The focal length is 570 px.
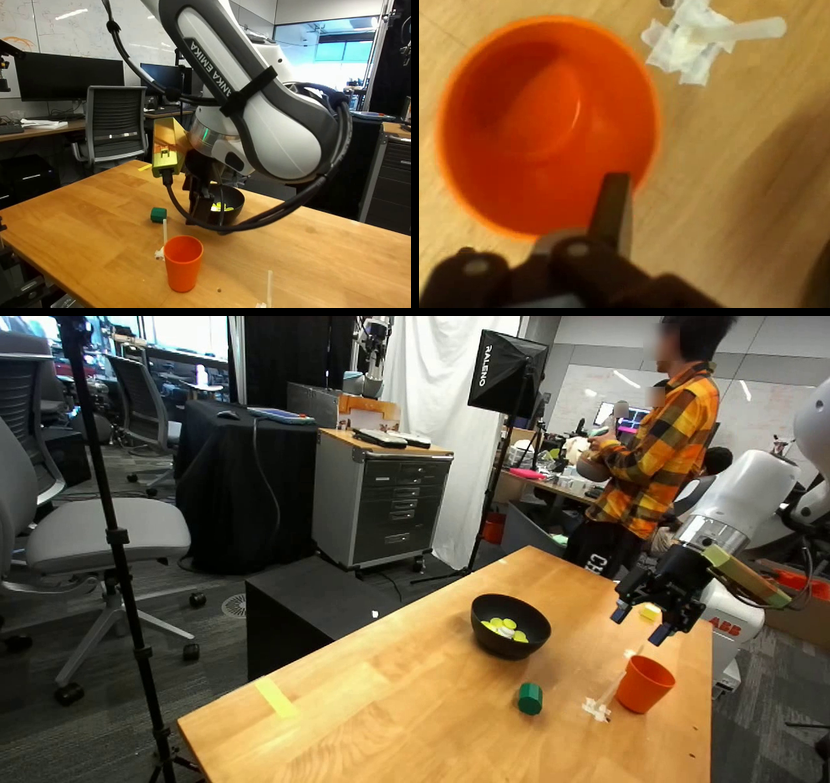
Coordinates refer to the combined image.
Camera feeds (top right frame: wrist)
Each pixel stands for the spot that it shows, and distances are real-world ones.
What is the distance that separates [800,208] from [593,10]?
166 mm

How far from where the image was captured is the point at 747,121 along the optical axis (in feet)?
1.021

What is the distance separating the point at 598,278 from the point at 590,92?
0.558ft

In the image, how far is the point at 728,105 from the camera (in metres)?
0.306

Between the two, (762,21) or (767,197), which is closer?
(762,21)

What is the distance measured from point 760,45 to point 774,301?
152 mm

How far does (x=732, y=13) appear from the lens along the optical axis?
0.296 metres

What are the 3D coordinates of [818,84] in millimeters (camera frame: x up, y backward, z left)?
(40, -318, -111)

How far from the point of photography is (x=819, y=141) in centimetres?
32.6

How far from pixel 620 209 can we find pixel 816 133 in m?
0.221

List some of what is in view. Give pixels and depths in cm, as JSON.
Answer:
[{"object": "cup", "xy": [547, 113], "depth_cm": 27.1}]

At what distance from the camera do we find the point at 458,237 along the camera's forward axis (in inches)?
11.15

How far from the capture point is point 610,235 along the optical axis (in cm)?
12.7

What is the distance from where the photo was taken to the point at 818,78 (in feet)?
1.041

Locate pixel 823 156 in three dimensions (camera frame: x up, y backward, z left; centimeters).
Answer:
(-0.2, -32.9, -11.8)

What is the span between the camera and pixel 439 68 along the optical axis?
26.5cm

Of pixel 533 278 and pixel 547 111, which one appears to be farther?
pixel 547 111

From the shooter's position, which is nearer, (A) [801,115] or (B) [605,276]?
(B) [605,276]
